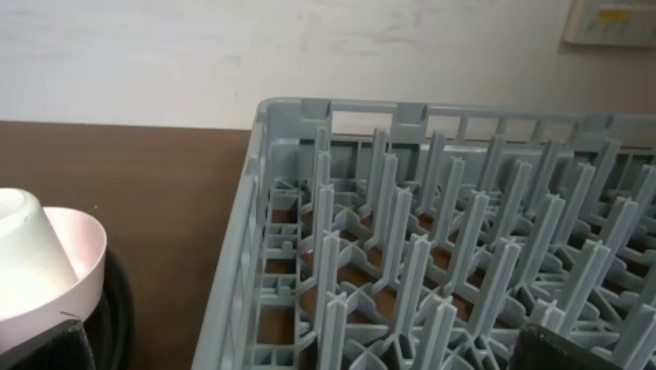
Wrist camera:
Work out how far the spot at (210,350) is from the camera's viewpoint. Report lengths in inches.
6.8 inches
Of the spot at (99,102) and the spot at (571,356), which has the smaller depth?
the spot at (571,356)
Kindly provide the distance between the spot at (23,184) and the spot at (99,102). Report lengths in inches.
6.7 inches
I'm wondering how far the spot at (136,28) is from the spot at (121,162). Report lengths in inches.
6.8 inches
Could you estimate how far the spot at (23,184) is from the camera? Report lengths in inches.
18.0 inches
